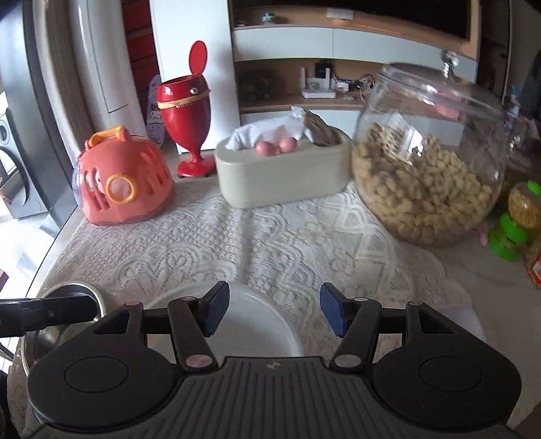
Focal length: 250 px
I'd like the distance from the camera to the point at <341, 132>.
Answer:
Somewhere near 17.4 in.
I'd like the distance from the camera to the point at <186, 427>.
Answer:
Somewhere near 1.4 in.
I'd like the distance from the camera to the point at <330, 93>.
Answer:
Somewhere near 60.1 in.
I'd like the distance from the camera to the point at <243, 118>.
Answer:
Somewhere near 57.2 in.
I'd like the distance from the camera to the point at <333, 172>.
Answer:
Somewhere near 16.6 in.
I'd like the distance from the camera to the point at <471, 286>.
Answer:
Somewhere near 11.5 in.
